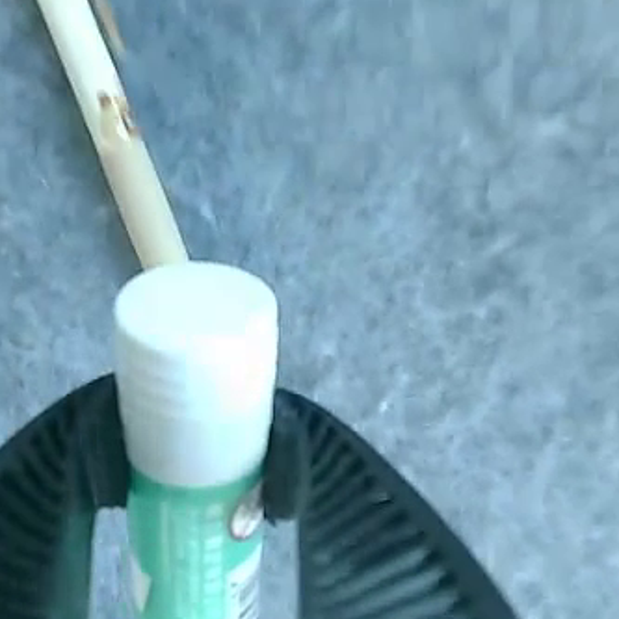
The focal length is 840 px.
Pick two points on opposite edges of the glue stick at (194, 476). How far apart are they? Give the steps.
Actual size: about 1.8 cm
Edge pixels: (132, 476), (261, 476)
Apparent size = 261 - 132 = 129 px
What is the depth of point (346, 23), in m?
0.20
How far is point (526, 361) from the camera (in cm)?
21.1
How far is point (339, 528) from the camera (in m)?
0.10
